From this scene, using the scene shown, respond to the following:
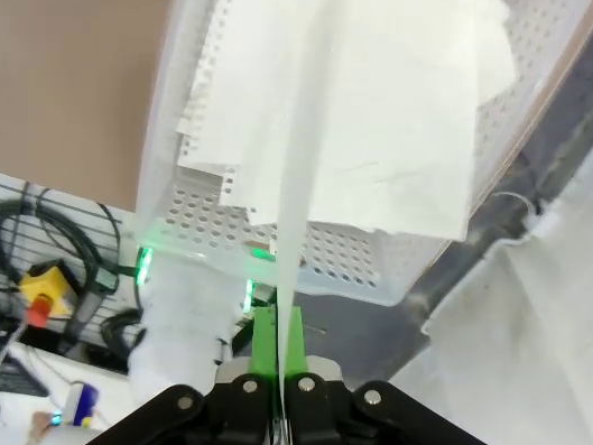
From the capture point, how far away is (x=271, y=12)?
0.231m

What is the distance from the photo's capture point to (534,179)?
1.378m

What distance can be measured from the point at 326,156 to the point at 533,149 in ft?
4.357

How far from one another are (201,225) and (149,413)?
8.98 inches

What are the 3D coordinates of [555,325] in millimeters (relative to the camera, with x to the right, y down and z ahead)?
(879, 344, 1159)

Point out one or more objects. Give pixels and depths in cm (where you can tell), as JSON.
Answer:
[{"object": "white perforated basket", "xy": [166, 174]}, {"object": "white paper sheet", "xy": [299, 174], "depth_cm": 30.7}]

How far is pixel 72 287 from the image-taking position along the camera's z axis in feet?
2.019

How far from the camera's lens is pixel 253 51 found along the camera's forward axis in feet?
0.810

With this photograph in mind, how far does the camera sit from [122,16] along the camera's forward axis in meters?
0.249

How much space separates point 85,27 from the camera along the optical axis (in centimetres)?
25.0

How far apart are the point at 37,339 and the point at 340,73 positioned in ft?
2.519

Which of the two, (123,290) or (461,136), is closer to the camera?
(461,136)

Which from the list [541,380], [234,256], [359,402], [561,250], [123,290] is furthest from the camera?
[561,250]

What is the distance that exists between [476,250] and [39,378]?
5.178 ft

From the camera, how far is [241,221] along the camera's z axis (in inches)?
13.01

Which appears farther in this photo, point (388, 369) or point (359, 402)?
point (388, 369)

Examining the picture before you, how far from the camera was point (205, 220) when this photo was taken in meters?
0.318

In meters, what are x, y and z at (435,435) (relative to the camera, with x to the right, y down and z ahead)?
(0.032, 0.050, 0.082)
